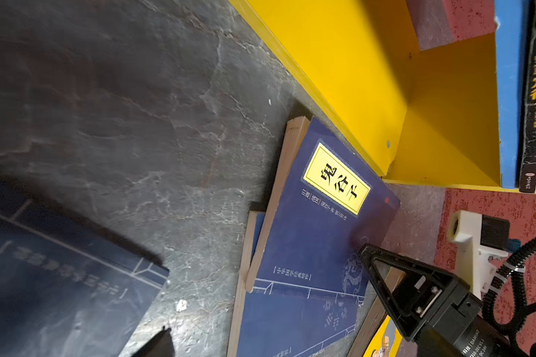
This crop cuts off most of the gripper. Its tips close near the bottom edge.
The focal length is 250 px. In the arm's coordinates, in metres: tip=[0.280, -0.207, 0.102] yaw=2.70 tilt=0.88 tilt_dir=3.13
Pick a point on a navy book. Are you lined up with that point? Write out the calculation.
Navy book: pixel (50, 295)
Spot straight below the gripper: (184, 273)
Error right in the image ≈ -0.060 m
Error up in the image ≈ 0.013 m (measured parallel to the ground, though from here the point appears below the landing spot)
Image right, in the arm's axes = (cos(yaw), sin(yaw)) = (cos(2.70), sin(2.70)) = (-0.904, 0.427)
Image up, in the arm's axes = (-sin(yaw), cos(yaw)) = (-0.427, -0.904)
Move = error right * image right + error up * image up = -0.060 * (-0.904, 0.427) + 0.013 * (-0.427, -0.904) = (0.049, -0.037) m
Goal = tip + move = (0.280, -0.207) + (0.049, -0.037) = (0.329, -0.244) m
Length of the move = sqrt(0.049^2 + (-0.037)^2) = 0.061 m
Lined up (within 0.02 m)? 0.061 >= 0.02, so no
